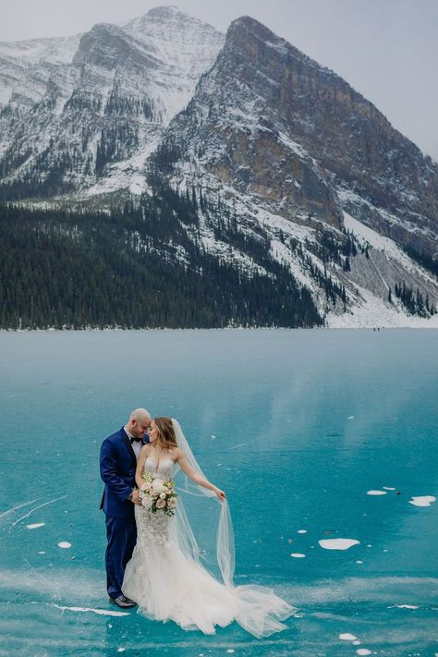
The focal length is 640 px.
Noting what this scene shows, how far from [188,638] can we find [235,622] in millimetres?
818

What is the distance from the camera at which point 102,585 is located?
10.2 metres

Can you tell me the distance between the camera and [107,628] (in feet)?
29.0

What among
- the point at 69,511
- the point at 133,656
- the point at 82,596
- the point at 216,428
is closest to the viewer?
the point at 133,656

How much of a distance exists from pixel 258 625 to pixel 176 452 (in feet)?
8.54

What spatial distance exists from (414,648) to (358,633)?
763 mm

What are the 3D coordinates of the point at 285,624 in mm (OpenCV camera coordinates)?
(944, 4166, 8969)

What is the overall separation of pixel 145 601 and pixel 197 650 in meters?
1.37

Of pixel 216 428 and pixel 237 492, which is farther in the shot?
pixel 216 428

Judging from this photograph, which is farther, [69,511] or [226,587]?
[69,511]

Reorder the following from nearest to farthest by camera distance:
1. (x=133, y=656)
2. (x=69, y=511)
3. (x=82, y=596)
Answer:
(x=133, y=656), (x=82, y=596), (x=69, y=511)

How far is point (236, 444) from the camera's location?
21906mm

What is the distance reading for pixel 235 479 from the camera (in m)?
17.0

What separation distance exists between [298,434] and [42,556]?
13.7 metres

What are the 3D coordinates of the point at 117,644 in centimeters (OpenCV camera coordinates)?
(-134, 419, 844)

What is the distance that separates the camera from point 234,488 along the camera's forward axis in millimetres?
16078

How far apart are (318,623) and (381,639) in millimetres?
922

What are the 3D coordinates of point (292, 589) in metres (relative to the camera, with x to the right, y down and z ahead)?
(1.16, 4.13, 10.08)

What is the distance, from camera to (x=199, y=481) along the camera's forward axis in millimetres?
9312

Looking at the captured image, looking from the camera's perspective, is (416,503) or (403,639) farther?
(416,503)

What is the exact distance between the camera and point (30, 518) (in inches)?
533

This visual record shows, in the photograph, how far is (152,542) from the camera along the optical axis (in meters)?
9.20

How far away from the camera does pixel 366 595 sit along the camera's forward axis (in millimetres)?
9820
